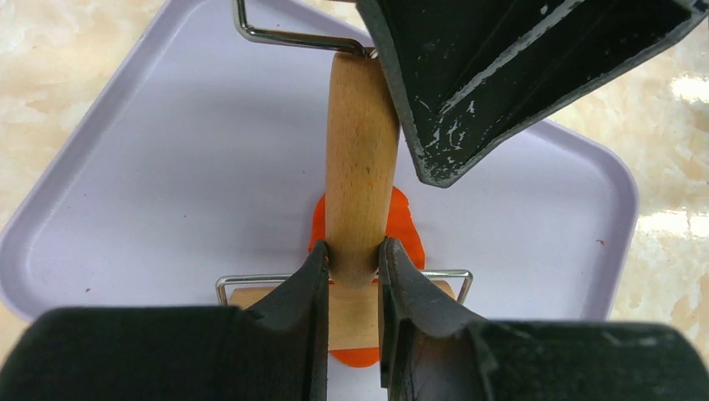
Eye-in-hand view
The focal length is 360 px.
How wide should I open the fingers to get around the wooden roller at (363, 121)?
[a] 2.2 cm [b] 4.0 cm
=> a
